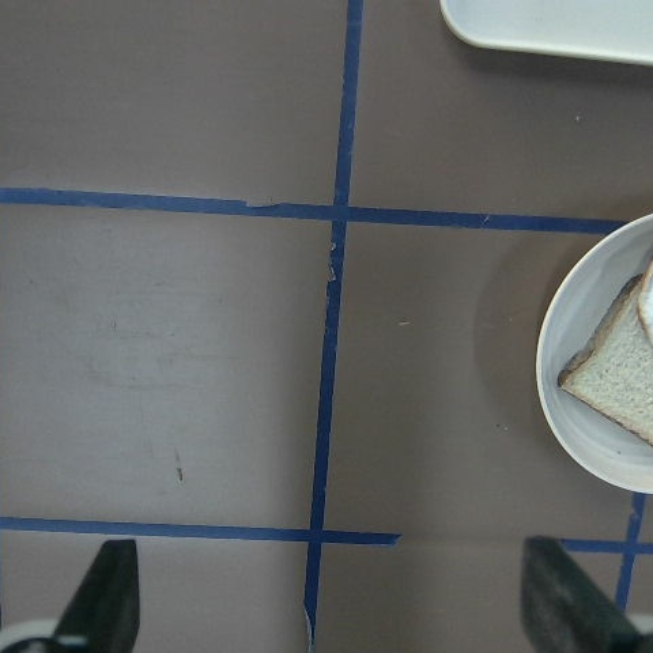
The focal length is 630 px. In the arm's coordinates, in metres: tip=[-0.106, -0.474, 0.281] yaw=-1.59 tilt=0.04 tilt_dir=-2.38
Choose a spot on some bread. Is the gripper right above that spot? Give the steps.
Bread: pixel (650, 393)
Going straight down, the gripper lands at: (286, 353)
Gap right in the picture ≈ 0.253 m
Gap up in the picture ≈ -0.032 m
Picture right, in the arm's axes = (cos(yaw), sin(yaw)) = (cos(-1.59), sin(-1.59)) = (-0.019, -1.000)
Picture up, in the arm's axes = (-sin(yaw), cos(yaw)) = (1.000, -0.019)
Move = gap right * picture right + gap up * picture up = 0.253 * (-0.019, -1.000) + (-0.032) * (1.000, -0.019) = (-0.037, -0.252) m
New position = tip + move = (-0.106, -0.474) + (-0.037, -0.252) = (-0.143, -0.726) m
Length of the move = sqrt((-0.037)^2 + (-0.252)^2) = 0.255 m
Lined up (within 0.02 m)? 0.255 >= 0.02, so no
